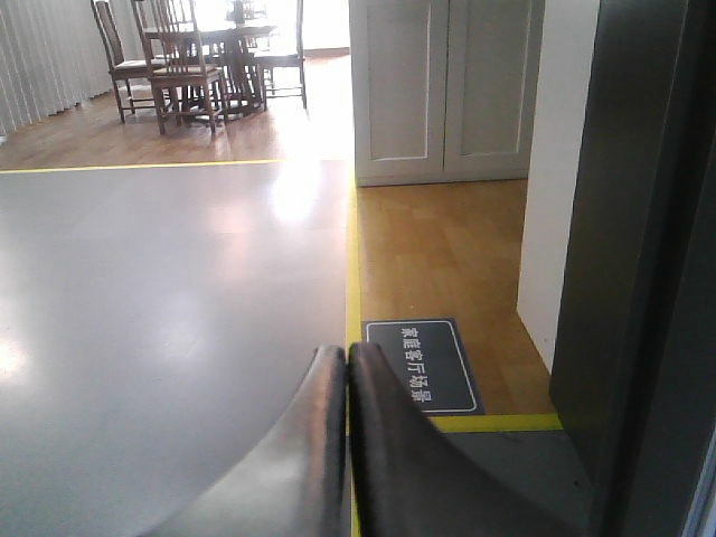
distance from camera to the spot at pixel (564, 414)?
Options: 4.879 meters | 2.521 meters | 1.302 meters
1.302 meters
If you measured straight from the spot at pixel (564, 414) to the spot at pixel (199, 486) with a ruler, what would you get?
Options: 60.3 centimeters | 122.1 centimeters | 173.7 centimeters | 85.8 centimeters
85.8 centimeters
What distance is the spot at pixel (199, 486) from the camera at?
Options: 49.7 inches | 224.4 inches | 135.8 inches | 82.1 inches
49.7 inches
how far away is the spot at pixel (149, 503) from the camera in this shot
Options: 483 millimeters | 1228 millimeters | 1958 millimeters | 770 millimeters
1228 millimeters
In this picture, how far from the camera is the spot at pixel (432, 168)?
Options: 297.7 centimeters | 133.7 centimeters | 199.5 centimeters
297.7 centimeters
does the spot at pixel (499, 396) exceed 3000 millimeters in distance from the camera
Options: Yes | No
No
